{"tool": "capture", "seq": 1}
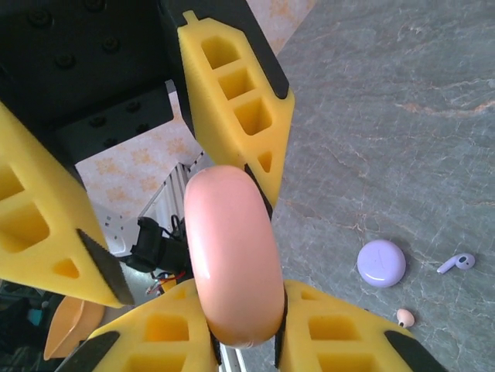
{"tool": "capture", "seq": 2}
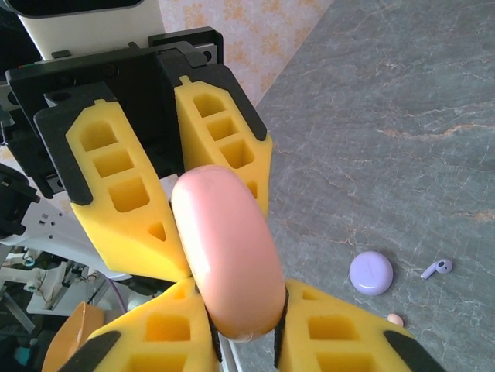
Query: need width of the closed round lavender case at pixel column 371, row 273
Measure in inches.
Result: About 1.9 inches.
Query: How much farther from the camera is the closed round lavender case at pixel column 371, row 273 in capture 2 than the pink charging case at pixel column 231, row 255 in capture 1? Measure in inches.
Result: 10.8 inches.
